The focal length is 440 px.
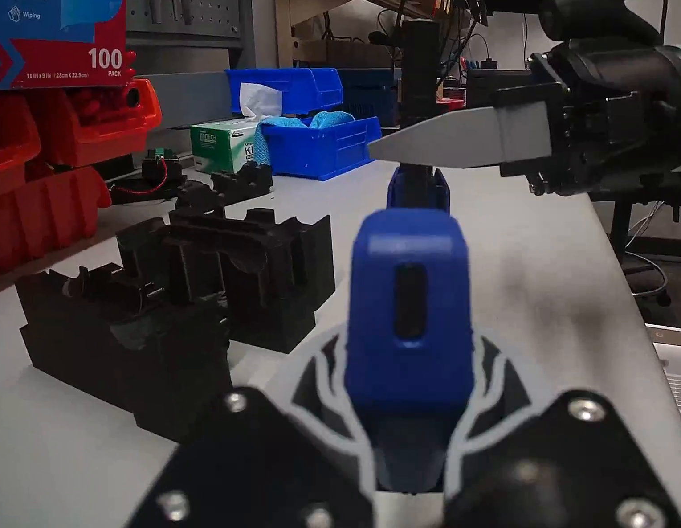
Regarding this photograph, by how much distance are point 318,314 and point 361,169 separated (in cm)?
42.7

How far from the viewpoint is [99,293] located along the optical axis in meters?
0.234

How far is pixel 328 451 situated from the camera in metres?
0.076

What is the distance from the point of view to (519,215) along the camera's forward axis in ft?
1.485

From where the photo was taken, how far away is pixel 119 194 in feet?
1.858

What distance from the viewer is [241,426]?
7.9cm

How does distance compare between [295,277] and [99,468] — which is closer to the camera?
[99,468]

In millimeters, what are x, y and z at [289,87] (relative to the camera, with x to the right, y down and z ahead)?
(-93, -299, 724)

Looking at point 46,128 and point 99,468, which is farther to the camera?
point 46,128

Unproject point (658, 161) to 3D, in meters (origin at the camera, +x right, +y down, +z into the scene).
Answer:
(0.162, -0.050, 0.190)

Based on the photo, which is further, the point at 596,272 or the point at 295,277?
the point at 596,272

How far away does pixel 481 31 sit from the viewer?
82.63 inches

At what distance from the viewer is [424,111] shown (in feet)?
0.653

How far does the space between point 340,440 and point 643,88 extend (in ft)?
0.676

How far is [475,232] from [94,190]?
0.388m

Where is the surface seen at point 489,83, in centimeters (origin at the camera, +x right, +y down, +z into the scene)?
(36.0, -43.6, 97.4)

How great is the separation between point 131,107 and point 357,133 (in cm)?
35.8

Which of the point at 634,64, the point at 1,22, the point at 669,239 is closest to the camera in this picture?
the point at 634,64

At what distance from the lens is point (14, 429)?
21.2 cm

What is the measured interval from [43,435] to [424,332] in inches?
8.48

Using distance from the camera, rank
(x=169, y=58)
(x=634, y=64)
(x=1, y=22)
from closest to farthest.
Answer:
1. (x=634, y=64)
2. (x=1, y=22)
3. (x=169, y=58)

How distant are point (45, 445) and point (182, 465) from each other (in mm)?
185

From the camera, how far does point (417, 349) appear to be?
0.278 ft
